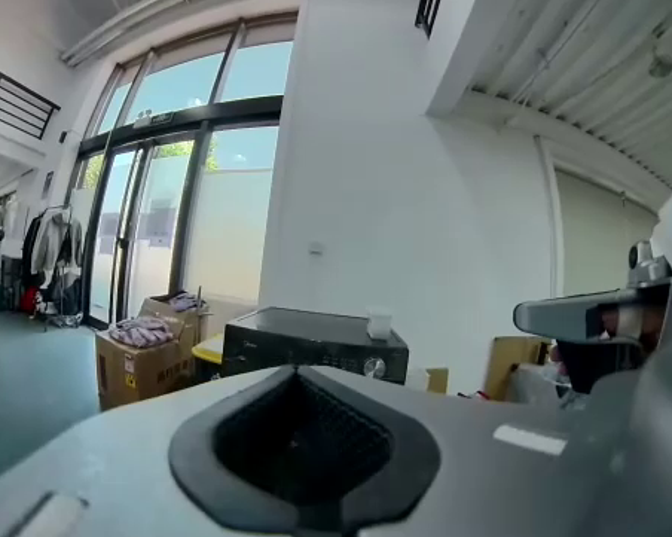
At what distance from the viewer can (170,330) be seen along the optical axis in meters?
1.237

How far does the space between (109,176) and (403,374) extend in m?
3.639

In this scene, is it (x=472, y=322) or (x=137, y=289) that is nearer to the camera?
(x=472, y=322)

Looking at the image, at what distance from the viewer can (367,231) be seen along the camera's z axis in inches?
59.22

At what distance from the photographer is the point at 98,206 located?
1.837 metres

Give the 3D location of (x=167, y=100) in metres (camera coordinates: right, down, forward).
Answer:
(-2.050, -2.161, 1.904)

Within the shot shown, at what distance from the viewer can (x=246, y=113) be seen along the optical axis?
1.749 meters

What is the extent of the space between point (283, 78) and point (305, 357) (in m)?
2.595

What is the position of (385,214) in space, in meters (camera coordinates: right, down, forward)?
(0.341, -0.358, 1.505)

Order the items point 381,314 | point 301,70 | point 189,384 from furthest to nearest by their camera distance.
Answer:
1. point 301,70
2. point 189,384
3. point 381,314

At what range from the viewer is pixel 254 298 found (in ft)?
5.825

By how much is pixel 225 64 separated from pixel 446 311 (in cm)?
335.6

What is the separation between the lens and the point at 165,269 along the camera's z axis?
181.5cm

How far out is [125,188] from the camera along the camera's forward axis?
71.20 inches

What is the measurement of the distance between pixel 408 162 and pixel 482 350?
4.670 ft

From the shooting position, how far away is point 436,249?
1496mm

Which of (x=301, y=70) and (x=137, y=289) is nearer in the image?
(x=301, y=70)

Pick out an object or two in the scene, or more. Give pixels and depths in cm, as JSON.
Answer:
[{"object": "washing machine", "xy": [315, 341], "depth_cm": 63.6}]
